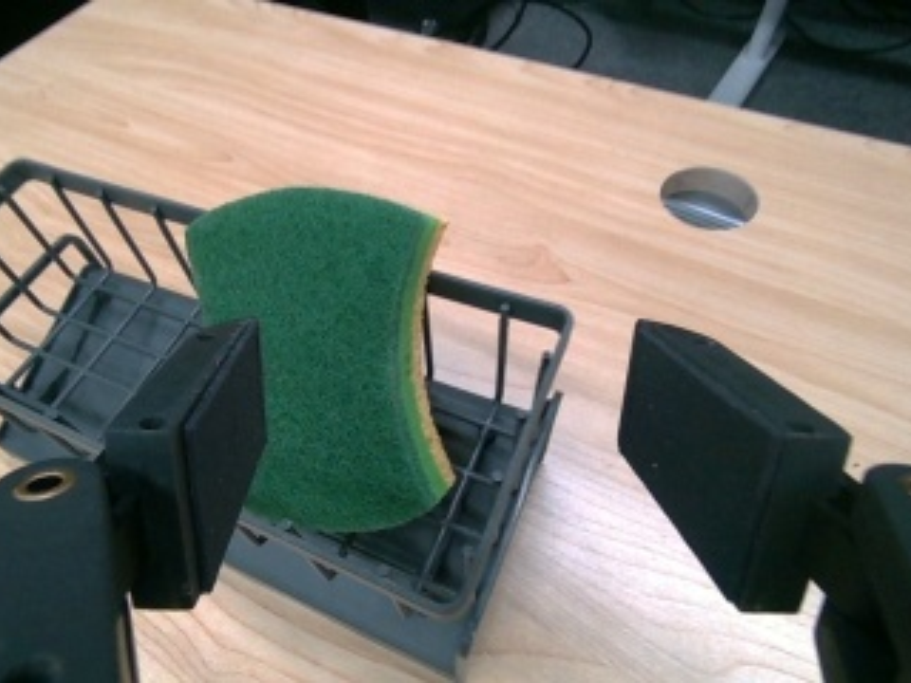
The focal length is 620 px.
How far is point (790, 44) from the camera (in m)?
1.461
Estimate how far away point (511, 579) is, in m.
0.233
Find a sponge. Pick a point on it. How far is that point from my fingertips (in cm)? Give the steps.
Where the fingertips would meet: at (443, 377), depth: about 11.2 cm
Sponge: at (325, 374), depth: about 17.5 cm
Ahead = object depth - fingertip depth = 17.5 - 11.2 = 6.3 cm
Right of the fingertips: about -2.8 cm
Down from the fingertips: about 0.3 cm
Total distance = sqrt(ahead^2 + right^2 + down^2) = sqrt(6.3^2 + (-2.8)^2 + 0.3^2) = 6.9 cm
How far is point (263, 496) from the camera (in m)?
0.187
